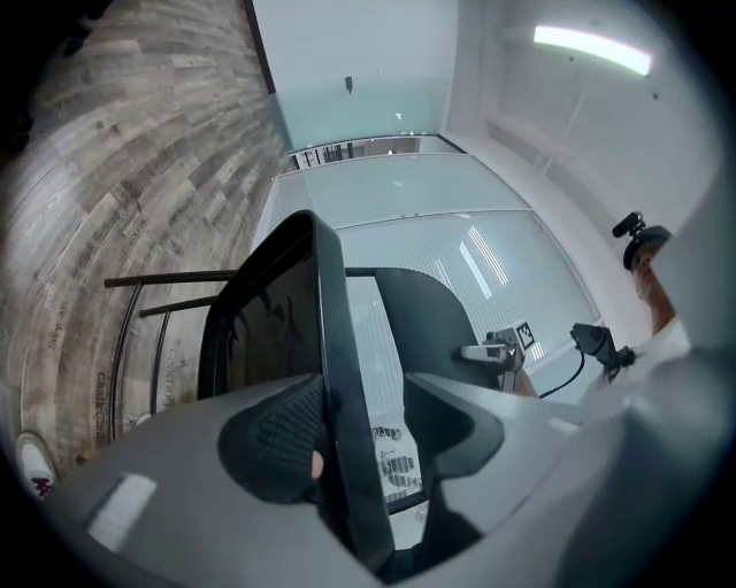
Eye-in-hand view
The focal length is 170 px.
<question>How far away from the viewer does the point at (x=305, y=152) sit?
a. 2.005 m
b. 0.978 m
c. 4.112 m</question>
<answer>a.</answer>
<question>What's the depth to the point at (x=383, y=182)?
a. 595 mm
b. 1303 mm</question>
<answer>b.</answer>
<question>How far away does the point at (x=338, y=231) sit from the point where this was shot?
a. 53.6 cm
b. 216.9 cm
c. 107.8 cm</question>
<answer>c.</answer>
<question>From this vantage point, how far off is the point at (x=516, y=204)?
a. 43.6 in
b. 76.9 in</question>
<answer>a.</answer>
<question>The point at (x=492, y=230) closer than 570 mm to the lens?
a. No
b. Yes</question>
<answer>a.</answer>
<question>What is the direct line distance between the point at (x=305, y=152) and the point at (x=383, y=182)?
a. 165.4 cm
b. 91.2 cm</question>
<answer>a.</answer>
